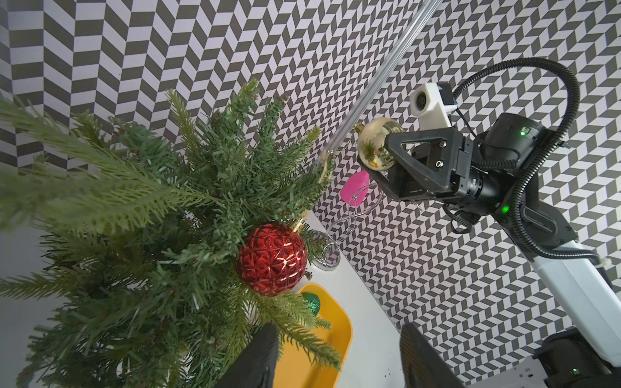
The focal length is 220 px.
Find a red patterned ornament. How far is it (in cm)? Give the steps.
Location: (270, 264)
Edge pixels: (248, 234), (297, 283)
Apparent span = sqrt((297 - 248)^2 + (283 - 234)^2) = 69 px
True span: about 5.1 cm
Distance = focal length * true span / apparent span = 220 * 5.1 / 69 = 16.3 cm
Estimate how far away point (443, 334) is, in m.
0.715
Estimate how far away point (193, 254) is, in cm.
11.1
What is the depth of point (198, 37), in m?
0.357
